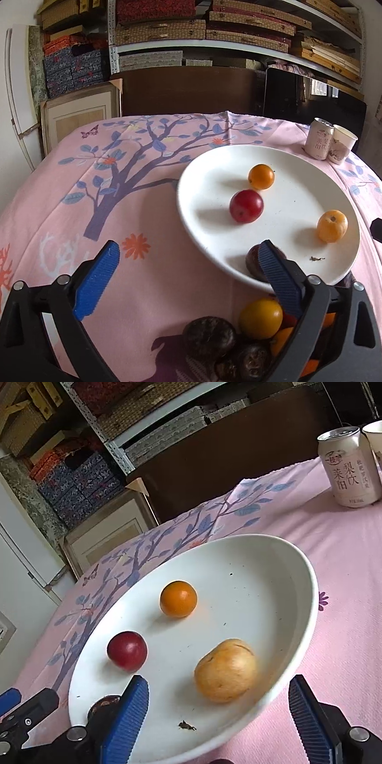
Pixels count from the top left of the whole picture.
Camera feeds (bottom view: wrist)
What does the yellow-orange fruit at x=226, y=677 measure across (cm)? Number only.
4.1
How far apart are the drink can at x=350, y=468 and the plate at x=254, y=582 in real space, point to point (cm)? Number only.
16.8
